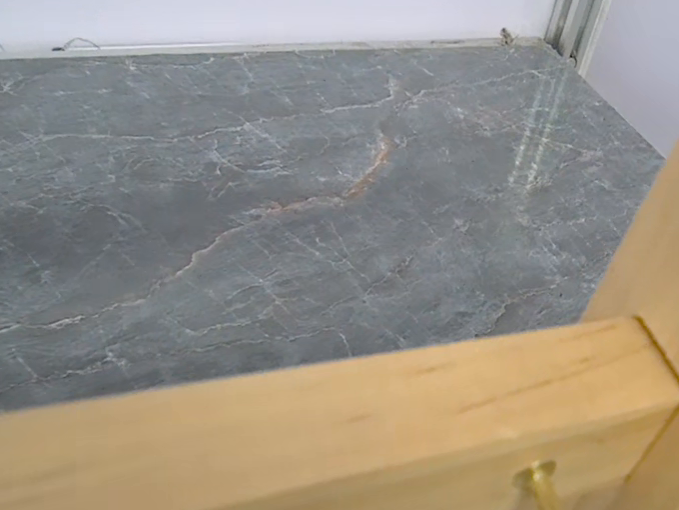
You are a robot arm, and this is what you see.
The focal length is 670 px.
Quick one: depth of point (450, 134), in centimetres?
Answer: 48.3 cm
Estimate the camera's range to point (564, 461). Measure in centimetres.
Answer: 8.6 cm
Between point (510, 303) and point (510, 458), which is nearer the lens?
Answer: Point (510, 458)
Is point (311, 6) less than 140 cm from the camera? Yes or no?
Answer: Yes
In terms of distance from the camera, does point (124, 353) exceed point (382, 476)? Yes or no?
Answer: Yes
